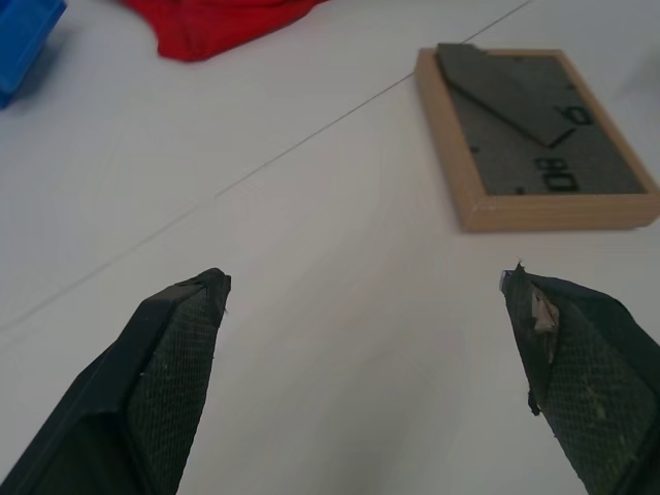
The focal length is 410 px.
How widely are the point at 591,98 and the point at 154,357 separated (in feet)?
1.08

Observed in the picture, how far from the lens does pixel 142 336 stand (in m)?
0.07

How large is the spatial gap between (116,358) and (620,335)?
0.262ft

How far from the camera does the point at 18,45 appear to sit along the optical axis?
303 mm

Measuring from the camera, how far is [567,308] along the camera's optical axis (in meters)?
0.07

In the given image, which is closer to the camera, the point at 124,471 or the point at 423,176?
the point at 124,471

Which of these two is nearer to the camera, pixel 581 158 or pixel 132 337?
pixel 132 337

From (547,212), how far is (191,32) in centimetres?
32.0

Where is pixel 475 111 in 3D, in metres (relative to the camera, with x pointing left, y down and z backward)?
(-0.097, -0.091, -0.269)

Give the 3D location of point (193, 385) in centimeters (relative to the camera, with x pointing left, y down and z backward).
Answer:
(2.7, 2.6, -7.9)

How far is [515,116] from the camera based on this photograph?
10.35 inches

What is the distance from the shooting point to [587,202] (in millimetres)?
228

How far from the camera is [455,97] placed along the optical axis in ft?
0.91

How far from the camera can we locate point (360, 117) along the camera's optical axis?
0.31m

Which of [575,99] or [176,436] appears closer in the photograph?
[176,436]

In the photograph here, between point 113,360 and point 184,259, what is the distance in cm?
18.1

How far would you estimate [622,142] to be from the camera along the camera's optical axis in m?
0.26

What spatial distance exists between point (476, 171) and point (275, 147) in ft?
0.45

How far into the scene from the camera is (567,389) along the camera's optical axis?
0.07 meters

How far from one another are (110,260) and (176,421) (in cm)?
19.6

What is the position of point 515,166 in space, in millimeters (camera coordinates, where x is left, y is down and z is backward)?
(-110, -49, -241)
